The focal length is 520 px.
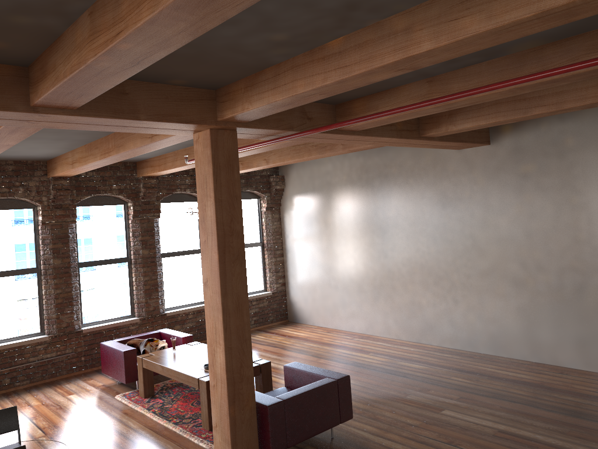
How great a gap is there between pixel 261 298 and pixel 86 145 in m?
5.18

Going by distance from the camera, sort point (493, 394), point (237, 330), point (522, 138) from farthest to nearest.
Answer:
1. point (522, 138)
2. point (493, 394)
3. point (237, 330)

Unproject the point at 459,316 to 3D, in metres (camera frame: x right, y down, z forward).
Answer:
(2.49, 1.80, 8.03)

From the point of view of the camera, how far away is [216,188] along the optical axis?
4532 millimetres

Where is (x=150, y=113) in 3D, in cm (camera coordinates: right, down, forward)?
(-115, -68, 403)

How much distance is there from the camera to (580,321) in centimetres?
670

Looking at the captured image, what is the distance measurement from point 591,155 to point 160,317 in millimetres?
7212

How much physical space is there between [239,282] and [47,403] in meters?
4.13

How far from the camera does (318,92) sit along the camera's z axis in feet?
12.0

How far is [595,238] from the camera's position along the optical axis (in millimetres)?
6539

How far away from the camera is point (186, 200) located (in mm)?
9878

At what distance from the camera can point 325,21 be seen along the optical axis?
9.92ft

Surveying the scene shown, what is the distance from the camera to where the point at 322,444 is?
16.8 feet

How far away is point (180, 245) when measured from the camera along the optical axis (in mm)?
9774

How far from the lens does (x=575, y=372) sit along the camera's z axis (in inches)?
261

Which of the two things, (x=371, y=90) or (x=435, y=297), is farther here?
(x=435, y=297)

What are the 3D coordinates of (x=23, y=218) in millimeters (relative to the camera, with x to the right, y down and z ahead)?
(-4271, 285, 8024)

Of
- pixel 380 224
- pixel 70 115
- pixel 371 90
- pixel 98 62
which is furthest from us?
pixel 380 224

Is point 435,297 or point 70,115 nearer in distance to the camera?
point 70,115

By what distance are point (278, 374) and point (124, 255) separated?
139 inches

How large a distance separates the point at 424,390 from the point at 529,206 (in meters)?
2.89

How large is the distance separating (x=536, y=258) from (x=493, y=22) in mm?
5366

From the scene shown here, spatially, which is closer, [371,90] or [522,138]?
[371,90]
